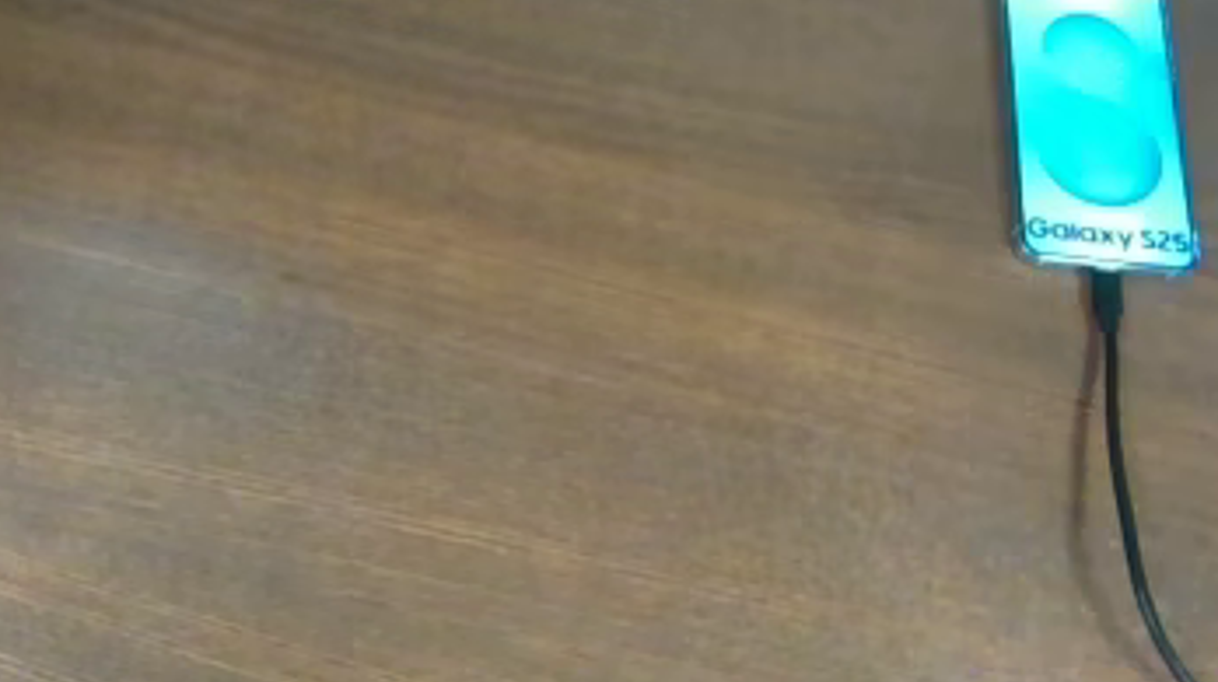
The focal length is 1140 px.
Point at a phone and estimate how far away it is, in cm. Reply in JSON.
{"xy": [1107, 215], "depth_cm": 45.1}
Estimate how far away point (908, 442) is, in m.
0.421
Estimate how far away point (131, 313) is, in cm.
42.3
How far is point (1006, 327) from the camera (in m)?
0.439
